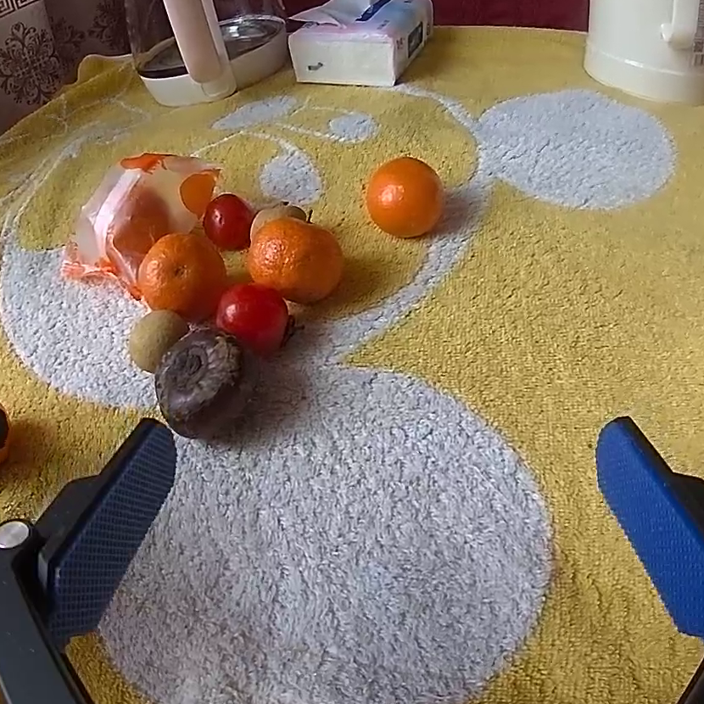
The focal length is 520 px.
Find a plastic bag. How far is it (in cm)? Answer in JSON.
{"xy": [148, 198], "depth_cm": 23.6}
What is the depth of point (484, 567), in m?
0.135
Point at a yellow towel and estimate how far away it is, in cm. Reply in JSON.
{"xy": [388, 604], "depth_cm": 13.0}
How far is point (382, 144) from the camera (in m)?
0.314
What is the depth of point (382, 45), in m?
0.379
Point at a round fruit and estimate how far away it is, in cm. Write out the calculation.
Location: (402, 190)
Edge pixels: (404, 157), (404, 237)
Apparent span = 237 - 157 = 80 px
True span ≈ 3.9 cm
Distance from the camera = focal length * true span / apparent span = 520 * 3.9 / 80 = 25.4 cm
